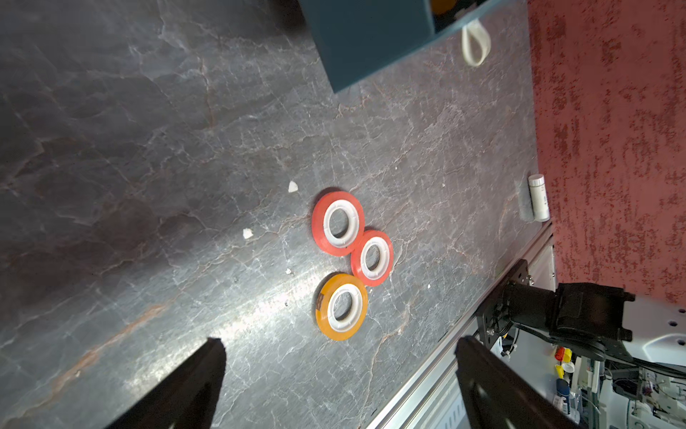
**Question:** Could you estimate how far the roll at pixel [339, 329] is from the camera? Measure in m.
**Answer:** 0.216 m

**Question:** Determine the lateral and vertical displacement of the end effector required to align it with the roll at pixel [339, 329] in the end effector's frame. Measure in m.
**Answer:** 0.001 m left, 0.097 m down

